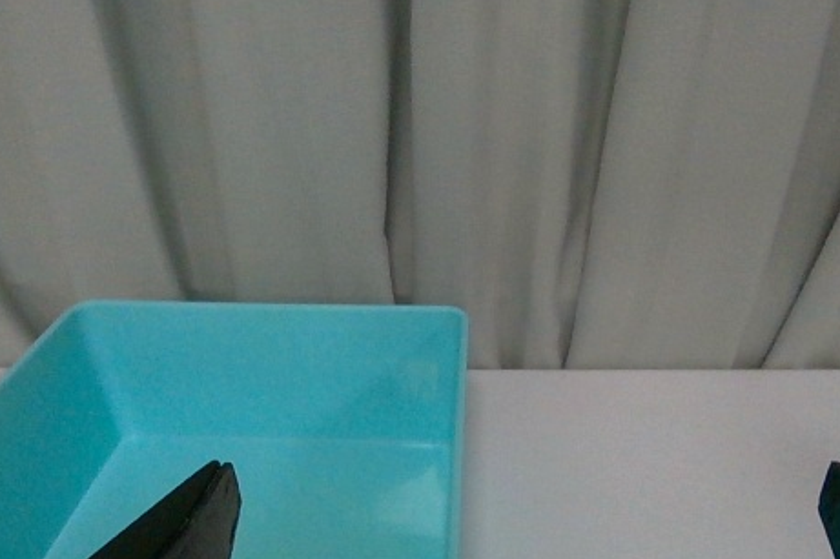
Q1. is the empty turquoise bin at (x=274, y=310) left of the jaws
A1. yes

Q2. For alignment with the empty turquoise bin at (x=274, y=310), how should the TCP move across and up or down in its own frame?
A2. Go 4.5 in to the left and 5.7 in down.

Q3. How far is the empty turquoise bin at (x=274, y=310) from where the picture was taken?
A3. I'd estimate 17.0 in.

